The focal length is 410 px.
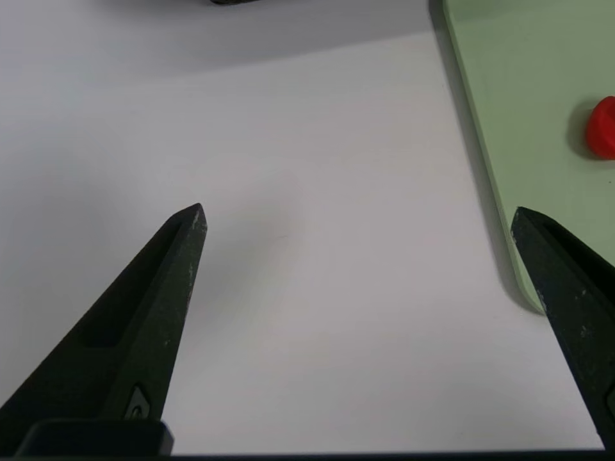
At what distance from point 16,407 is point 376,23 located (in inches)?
12.32

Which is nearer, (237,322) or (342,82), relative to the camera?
(237,322)

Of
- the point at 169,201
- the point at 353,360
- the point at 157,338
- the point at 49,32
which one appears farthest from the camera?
the point at 49,32

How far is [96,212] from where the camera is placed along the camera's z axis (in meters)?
0.284

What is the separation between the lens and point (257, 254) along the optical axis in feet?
0.906

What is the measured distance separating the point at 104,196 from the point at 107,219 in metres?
0.016

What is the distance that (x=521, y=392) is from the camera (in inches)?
10.10

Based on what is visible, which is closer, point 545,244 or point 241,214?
point 545,244

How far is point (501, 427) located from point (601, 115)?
21.5cm

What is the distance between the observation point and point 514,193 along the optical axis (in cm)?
27.7

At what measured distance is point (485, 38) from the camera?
0.296m

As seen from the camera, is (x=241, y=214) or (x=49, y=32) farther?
(x=49, y=32)

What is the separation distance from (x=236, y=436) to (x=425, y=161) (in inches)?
8.62

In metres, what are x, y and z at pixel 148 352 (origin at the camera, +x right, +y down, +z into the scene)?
(-0.031, 0.024, 0.083)

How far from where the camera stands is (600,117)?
10.43 inches

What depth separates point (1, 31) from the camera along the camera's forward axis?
1.013 ft

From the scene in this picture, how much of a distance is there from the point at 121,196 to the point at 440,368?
240 mm

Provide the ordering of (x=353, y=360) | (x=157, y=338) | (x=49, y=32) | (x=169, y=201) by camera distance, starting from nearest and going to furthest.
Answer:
(x=157, y=338) → (x=353, y=360) → (x=169, y=201) → (x=49, y=32)

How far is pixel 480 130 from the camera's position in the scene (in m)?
0.279

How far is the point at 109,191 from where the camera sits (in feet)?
0.940

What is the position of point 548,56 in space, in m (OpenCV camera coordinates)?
(0.177, -0.128, 0.293)

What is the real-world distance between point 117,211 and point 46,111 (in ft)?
0.298

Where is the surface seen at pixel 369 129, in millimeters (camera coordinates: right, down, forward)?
(44, -71, 289)
